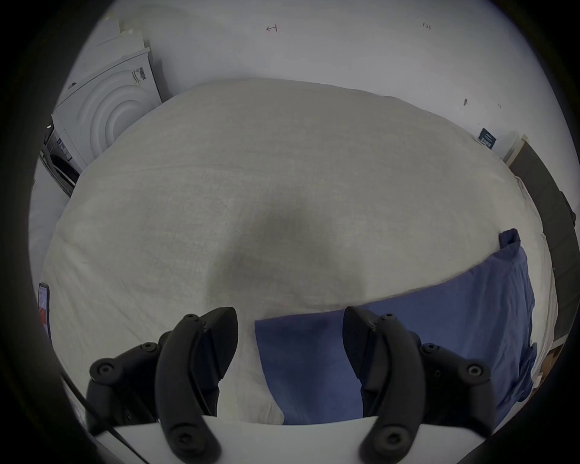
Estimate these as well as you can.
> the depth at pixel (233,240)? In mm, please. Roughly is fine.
Close to 154 millimetres.
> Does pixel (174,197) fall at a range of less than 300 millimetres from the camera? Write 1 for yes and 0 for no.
1
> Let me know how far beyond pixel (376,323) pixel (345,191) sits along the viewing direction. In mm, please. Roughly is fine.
Estimated 110 millimetres.
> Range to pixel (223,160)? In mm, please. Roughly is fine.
210 millimetres or so.
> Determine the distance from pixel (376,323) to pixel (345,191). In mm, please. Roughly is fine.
It's about 147 millimetres.
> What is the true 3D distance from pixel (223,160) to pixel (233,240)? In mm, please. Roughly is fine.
They're about 126 millimetres apart.
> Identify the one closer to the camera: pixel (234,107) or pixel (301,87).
Pixel (234,107) is closer.
